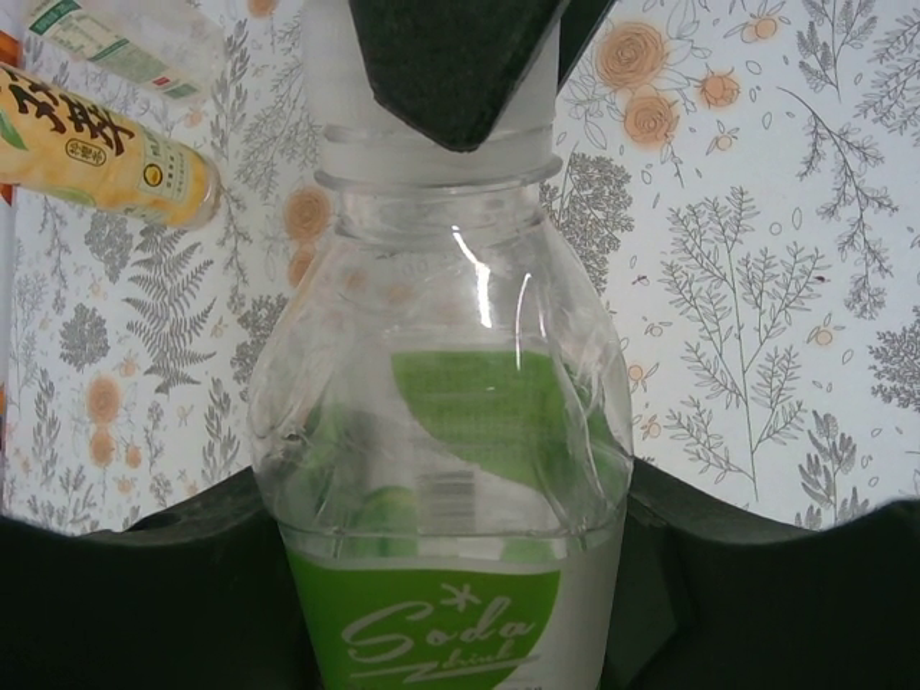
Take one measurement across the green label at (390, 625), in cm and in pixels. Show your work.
Physical size ≈ 3.3 cm
Opposite edges: (306, 620), (540, 636)
Apparent size = √((540 - 306)² + (636 - 620)²) = 235 px
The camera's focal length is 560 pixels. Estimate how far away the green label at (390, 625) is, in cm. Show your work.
Distance from the camera = focal length × physical size / apparent size = 560 × 3.3 / 235 = 7.9 cm
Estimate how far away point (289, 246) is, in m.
0.414
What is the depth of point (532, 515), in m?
0.073
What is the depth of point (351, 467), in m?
0.074
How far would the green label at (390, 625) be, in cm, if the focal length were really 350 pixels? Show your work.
Distance from the camera = focal length × physical size / apparent size = 350 × 3.3 / 235 = 4.9 cm
